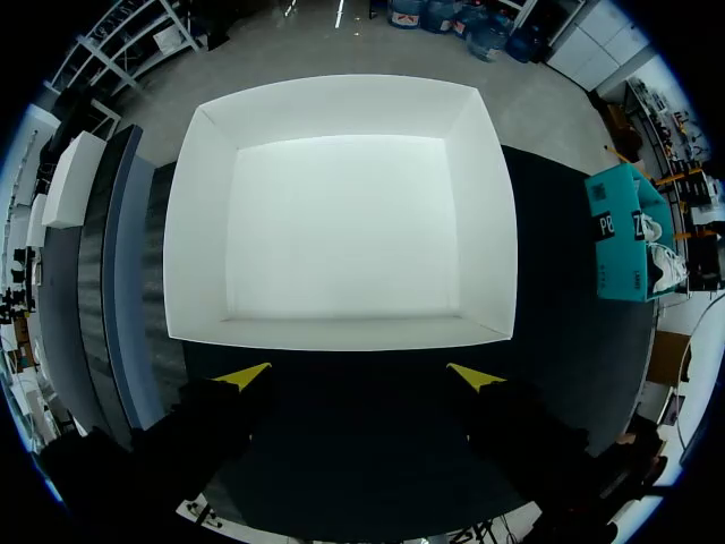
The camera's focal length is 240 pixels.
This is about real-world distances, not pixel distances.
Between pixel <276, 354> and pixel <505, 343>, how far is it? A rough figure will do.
382 millimeters
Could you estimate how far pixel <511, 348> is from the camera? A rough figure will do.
348 millimeters
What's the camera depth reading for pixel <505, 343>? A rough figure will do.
348 millimeters
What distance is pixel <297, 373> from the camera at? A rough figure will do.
346 millimeters
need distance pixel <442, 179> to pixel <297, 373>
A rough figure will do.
385 millimeters
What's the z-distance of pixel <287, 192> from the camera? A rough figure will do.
346 millimeters
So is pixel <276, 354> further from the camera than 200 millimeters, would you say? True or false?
True
